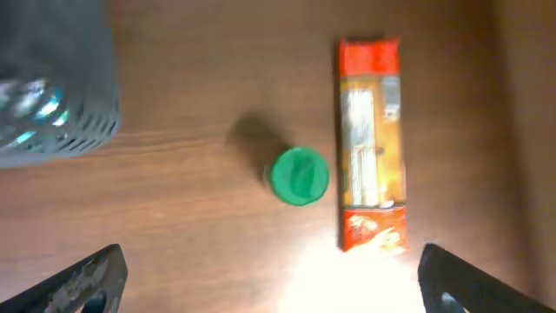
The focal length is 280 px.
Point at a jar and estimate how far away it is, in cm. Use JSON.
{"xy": [301, 176], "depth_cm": 31.4}
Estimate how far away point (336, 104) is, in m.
0.41
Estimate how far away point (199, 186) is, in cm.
37.6
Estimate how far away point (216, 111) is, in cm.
38.6
